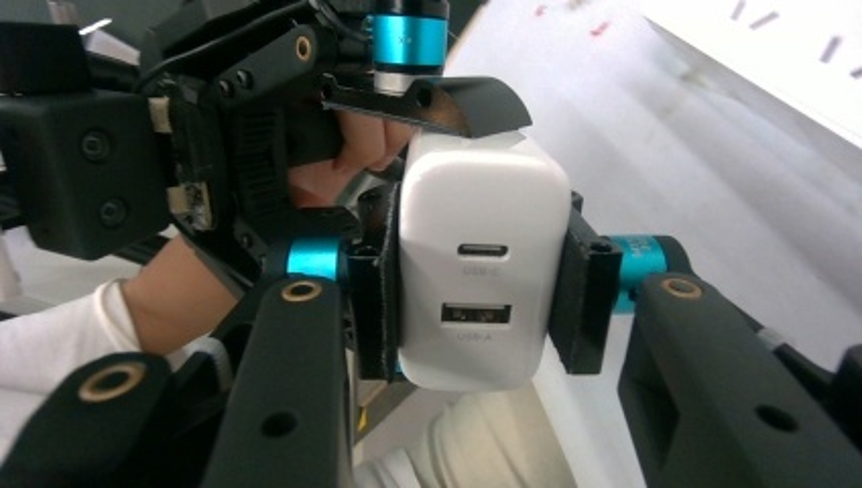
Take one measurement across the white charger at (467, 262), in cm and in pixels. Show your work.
Physical span ≈ 2.7 cm
Endpoints: (401, 262), (558, 262)
Span in the image = 558 - 401 = 157 px
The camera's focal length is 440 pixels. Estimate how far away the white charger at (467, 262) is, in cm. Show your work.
Depth = focal length × physical span / span in the image = 440 × 2.7 / 157 = 7.6 cm
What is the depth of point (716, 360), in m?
0.056
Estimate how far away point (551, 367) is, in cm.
19.5
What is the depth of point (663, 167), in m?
0.190
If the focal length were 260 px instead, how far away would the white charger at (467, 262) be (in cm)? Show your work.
Depth = focal length × physical span / span in the image = 260 × 2.7 / 157 = 4.5 cm
